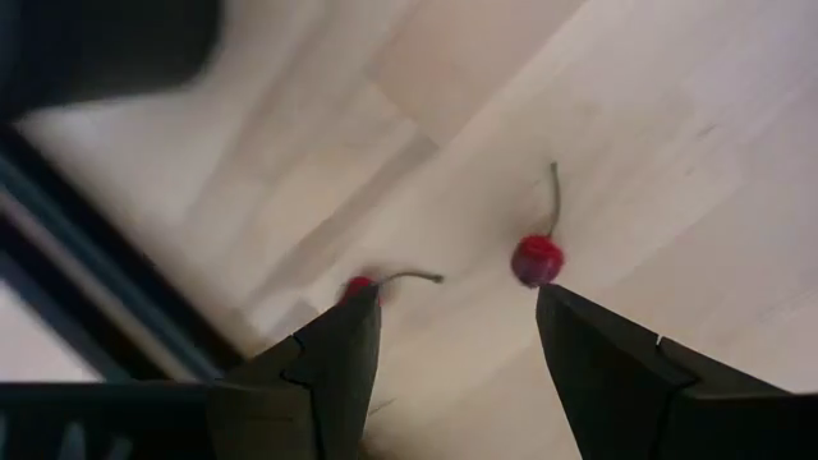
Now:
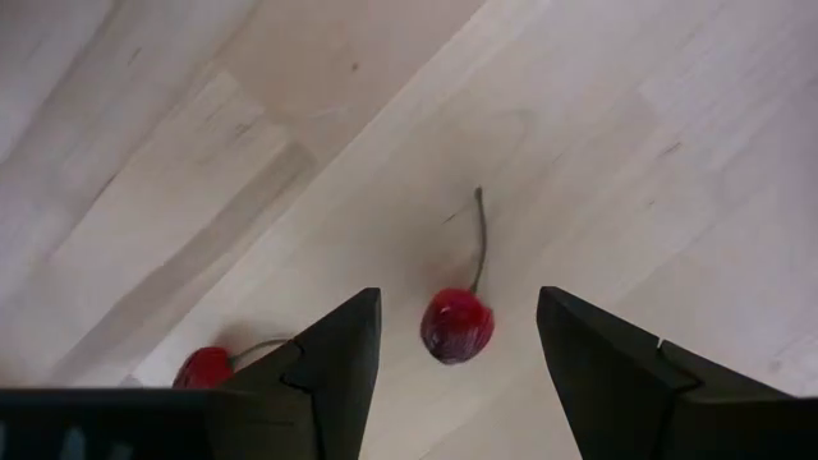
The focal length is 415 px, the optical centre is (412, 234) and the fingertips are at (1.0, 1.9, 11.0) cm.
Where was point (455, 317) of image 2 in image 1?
[535, 254]
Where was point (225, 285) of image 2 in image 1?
[369, 234]
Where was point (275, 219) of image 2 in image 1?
[404, 188]
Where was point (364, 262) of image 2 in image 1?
[466, 218]
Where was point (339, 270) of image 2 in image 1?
[447, 225]
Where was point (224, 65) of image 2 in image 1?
[373, 80]
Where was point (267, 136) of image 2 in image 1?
[401, 127]
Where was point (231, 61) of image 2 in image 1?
[378, 77]
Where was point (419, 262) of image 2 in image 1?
[507, 217]
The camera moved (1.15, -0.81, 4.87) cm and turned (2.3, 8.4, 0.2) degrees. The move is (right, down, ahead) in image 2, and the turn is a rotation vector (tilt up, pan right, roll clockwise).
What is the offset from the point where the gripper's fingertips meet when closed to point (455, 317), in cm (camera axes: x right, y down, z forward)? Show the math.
Same point in image 1: (535, 254)
Lens distortion: small
With the camera's turn undone = (535, 254) rotated by (-2.3, -8.4, -0.2) degrees = (471, 270)
Disparity in y = 270 - 317 = -47 px
Pixels from centre = 270 - 234 = 36 px
Depth = (focal length * move down - pixels from centre * move ahead) / disparity = (415 * (-0.81) - 36 * 4.87) / (-47) = (-336.15 - 175.32) / (-47) = -511.47 / (-47) = 10.9 cm
Right of the camera = (x - centre x) * depth / focal length = (455 - 412) * 10.9 / 415 = 1.1 cm
Down from the camera = (y - centre y) * depth / focal length = (317 - 234) * 10.9 / 415 = 2.2 cm
Offset = (right, down, depth) - fingertips = (1.1, 2.2, 10.9) - (1.0, 1.9, 11.0) = (0.1, 0.3, -0.1) cm
Between the fingers? yes
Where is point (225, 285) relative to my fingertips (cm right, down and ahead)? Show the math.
Same point in image 1: (369, 234)
Lens distortion: small
With the camera's turn undone = (369, 234) rotated by (-2.3, -8.4, -0.2) degrees = (306, 251)
Disparity in x = 306 - 225 = 81 px
Pixels from centre = 306 - 412 = -106 px
Depth = (focal length * move right - pixels from centre * move ahead) / disparity = (415 * 1.15 - (-106) * 4.87) / 81 = (477.25 - (-516.22)) / 81 = 993.47 / 81 = 12.3 cm
Right of the camera = (x - centre x) * depth / focal length = (225 - 412) * 12.3 / 415 = -5.5 cm
Down from the camera = (y - centre y) * depth / focal length = (285 - 234) * 12.3 / 415 = 1.5 cm
Offset = (right, down, depth) - fingertips = (-5.5, 1.5, 12.3) - (1.0, 1.9, 11.0) = (-6.5, -0.4, 1.3) cm
Between the fingers? no
